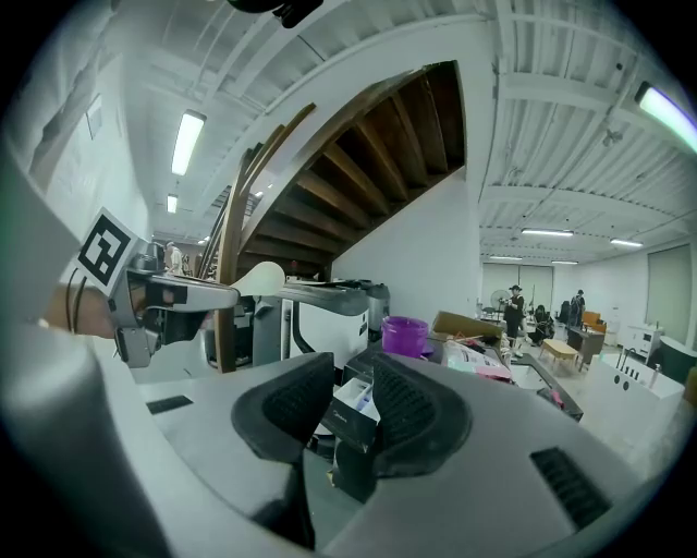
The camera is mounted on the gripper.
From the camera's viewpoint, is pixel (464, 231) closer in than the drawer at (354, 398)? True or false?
False
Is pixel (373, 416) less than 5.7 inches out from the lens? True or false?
False
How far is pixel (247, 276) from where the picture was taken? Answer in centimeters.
20.1 centimeters
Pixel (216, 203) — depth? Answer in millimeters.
2907 millimeters
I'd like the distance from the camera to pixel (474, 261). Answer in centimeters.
163.6 centimeters
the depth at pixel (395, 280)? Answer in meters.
1.877 meters
